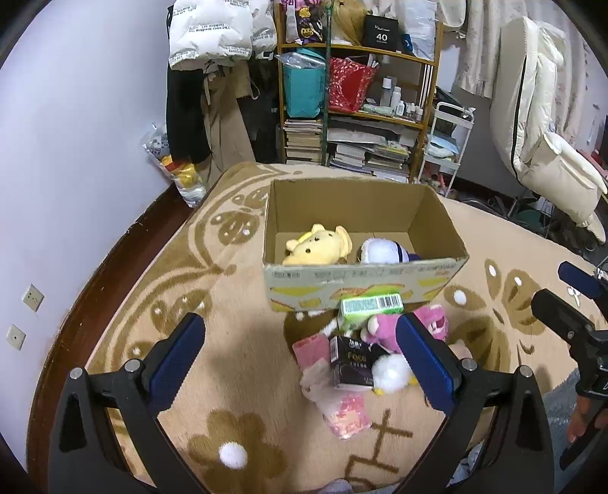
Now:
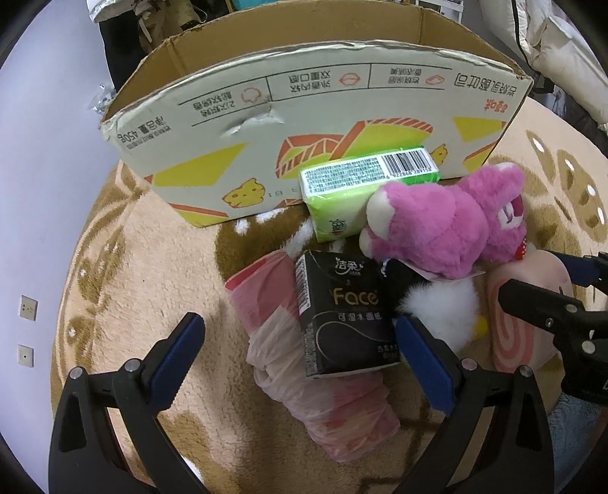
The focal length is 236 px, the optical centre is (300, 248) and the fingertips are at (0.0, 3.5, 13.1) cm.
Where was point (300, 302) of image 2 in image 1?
[331, 356]
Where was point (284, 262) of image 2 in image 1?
[325, 338]
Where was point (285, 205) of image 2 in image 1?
[326, 309]
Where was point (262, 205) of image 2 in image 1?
[315, 308]
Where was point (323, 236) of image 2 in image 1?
[343, 328]
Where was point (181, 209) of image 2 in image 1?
[274, 302]
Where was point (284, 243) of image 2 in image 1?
[322, 328]
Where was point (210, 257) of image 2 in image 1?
[279, 328]
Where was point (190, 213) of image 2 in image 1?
[277, 304]
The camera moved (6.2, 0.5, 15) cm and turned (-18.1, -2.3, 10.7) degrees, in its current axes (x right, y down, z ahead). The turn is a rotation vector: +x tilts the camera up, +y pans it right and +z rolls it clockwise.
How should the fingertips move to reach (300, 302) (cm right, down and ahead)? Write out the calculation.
In image 1: (331, 356)
Lens distortion: too large to triangulate
Estimated depth ≈ 11.9 cm
Right of the camera = (x - centre x) · depth / focal length = (300 - 300) · 11.9 / 236 = 0.0 cm
Down from the camera = (y - centre y) · depth / focal length = (302 - 248) · 11.9 / 236 = 2.7 cm
From the fingertips = (right, down, depth) - fingertips = (0.0, 2.7, 11.9) - (0.0, 3.5, 13.1) = (0.0, -0.8, -1.2) cm
If I closed now, would that point be between the fingertips? yes
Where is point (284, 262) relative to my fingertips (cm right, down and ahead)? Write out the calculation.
In image 1: (325, 338)
Lens distortion: too large to triangulate
Estimated depth ≈ 13.6 cm
Right of the camera = (x - centre x) · depth / focal length = (284 - 300) · 13.6 / 236 = -0.9 cm
Down from the camera = (y - centre y) · depth / focal length = (262 - 248) · 13.6 / 236 = 0.8 cm
From the fingertips = (right, down, depth) - fingertips = (-0.9, 0.8, 13.6) - (0.0, 3.5, 13.1) = (-0.9, -2.7, 0.5) cm
If I closed now, would that point be between the fingertips? no
